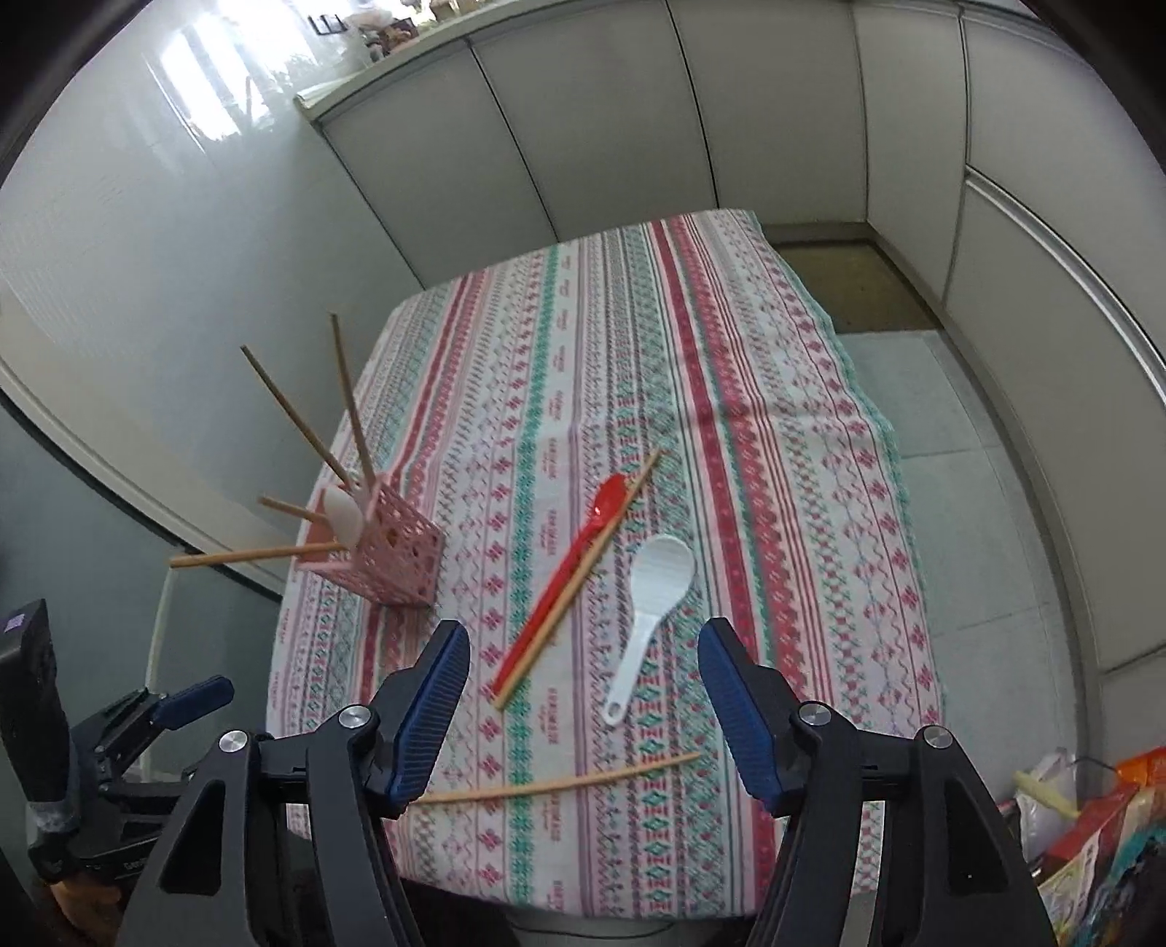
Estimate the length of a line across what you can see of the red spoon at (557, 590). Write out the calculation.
Real size ≈ 17.5 cm
Opposite edges: (512, 672), (623, 474)
Size in pixels = sqrt((623 - 512)^2 + (672 - 474)^2) = 227 px
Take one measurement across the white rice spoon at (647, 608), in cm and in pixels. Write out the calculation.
Real size ≈ 13.9 cm
Opposite edges: (606, 723), (674, 536)
Size in pixels = sqrt((674 - 606)^2 + (723 - 536)^2) = 199 px
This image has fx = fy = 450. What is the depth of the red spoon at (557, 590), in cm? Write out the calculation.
Depth = focal length * real size / size in pixels = 450 * 17.5 / 227 = 34.7 cm
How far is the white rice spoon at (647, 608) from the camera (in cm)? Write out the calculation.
Depth = focal length * real size / size in pixels = 450 * 13.9 / 199 = 31.4 cm
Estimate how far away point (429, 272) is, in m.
1.053
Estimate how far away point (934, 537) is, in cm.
53.8
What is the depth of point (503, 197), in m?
0.863
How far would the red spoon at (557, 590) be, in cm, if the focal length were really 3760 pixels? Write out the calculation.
Depth = focal length * real size / size in pixels = 3760 * 17.5 / 227 = 289.9 cm
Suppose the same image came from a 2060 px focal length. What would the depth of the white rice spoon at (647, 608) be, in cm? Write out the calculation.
Depth = focal length * real size / size in pixels = 2060 * 13.9 / 199 = 143.9 cm
